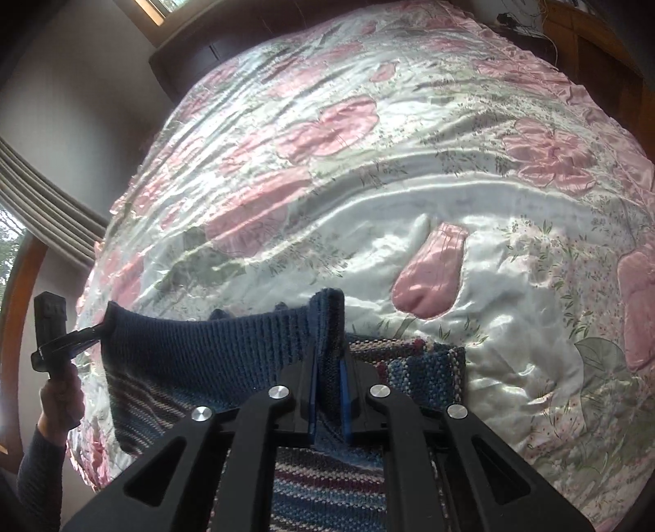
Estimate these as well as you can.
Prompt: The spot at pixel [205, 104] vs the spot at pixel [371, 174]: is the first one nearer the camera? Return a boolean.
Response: False

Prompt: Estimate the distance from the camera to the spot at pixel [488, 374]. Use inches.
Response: 6.3 in

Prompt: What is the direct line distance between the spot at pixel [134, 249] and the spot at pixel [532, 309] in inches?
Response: 33.6 in

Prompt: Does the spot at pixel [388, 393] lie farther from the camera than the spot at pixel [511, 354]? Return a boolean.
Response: False

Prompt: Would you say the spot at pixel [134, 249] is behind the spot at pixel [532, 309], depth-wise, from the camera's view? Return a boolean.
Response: True

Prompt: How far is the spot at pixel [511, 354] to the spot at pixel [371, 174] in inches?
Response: 9.8 in

